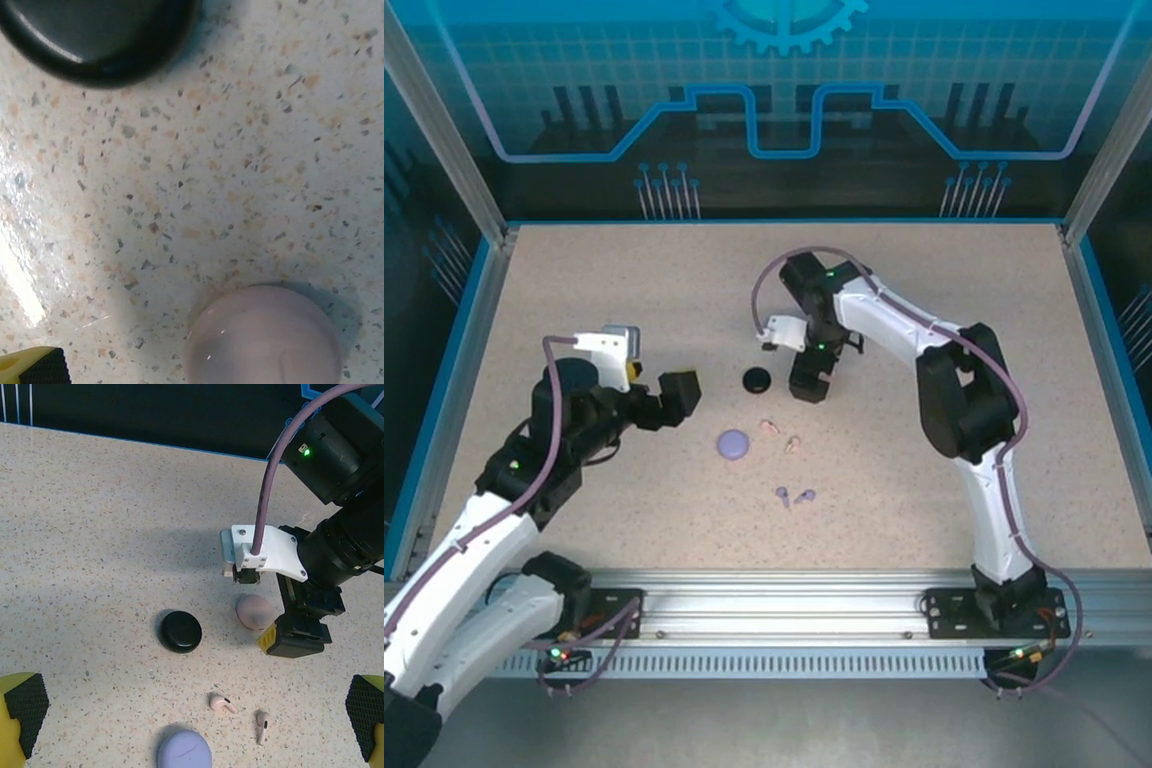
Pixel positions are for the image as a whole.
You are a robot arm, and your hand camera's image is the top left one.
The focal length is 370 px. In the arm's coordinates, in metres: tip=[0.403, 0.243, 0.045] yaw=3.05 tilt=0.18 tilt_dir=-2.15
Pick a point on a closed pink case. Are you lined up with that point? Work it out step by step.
Closed pink case: at (264, 358)
Going straight down, the gripper lands at: (236, 333)
Error right in the picture ≈ 0.009 m
Error up in the picture ≈ -0.009 m
Picture right, in the arm's axes = (cos(yaw), sin(yaw)) = (cos(3.05), sin(3.05)) = (-0.996, 0.091)
Picture up, in the arm's axes = (-sin(yaw), cos(yaw)) = (-0.091, -0.996)
Move = error right × picture right + error up × picture up = 0.009 × (-0.996, 0.091) + (-0.009) × (-0.091, -0.996) = (-0.008, 0.010) m
Target = tip + move = (0.403, 0.243) + (-0.008, 0.010) = (0.395, 0.253) m
Distance to move = √((-0.008)² + 0.010²) = 0.013 m
Lined up (within 0.02 m)? 0.013 < 0.02, so yes
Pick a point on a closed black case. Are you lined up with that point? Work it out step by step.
Closed black case: at (90, 31)
Going straight down, the gripper lands at: (236, 333)
Error right in the picture ≈ -0.031 m
Error up in the picture ≈ 0.077 m
Picture right, in the arm's axes = (cos(yaw), sin(yaw)) = (cos(3.05), sin(3.05)) = (-0.996, 0.091)
Picture up, in the arm's axes = (-sin(yaw), cos(yaw)) = (-0.091, -0.996)
Move = error right × picture right + error up × picture up = -0.031 × (-0.996, 0.091) + 0.077 × (-0.091, -0.996) = (0.024, -0.080) m
Target = tip + move = (0.403, 0.243) + (0.024, -0.080) = (0.427, 0.163) m
Distance to move = √(0.024² + (-0.080)²) = 0.084 m
Lined up (within 0.02 m)? 0.084 ≥ 0.02, so no
